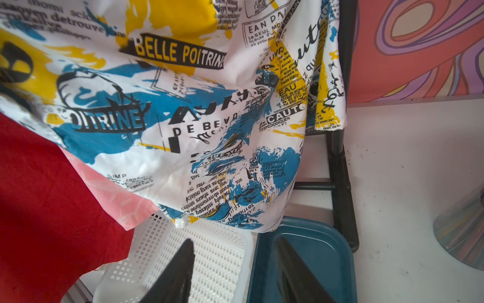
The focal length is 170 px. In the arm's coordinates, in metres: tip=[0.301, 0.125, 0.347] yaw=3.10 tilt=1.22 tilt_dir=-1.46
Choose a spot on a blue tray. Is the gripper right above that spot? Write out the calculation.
Blue tray: at (320, 244)
Spot straight below the gripper: (299, 294)
Gap right in the image ~ 0.061 m
Gap up in the image ~ 0.076 m
Image right, in the arm's axes = (cos(yaw), sin(yaw)) = (cos(3.10), sin(3.10)) = (-0.999, 0.042)
Image up, in the arm's axes = (-sin(yaw), cos(yaw)) = (-0.042, -0.999)
Move = gap right * image right + gap up * image up = 0.061 * (-0.999, 0.042) + 0.076 * (-0.042, -0.999) = (-0.064, -0.073) m
Target = tip + move = (0.301, 0.125) + (-0.064, -0.073) = (0.237, 0.052) m
Length of the move = sqrt((-0.064)**2 + (-0.073)**2) = 0.097 m
Lined up (within 0.02 m)? 0.097 >= 0.02, so no
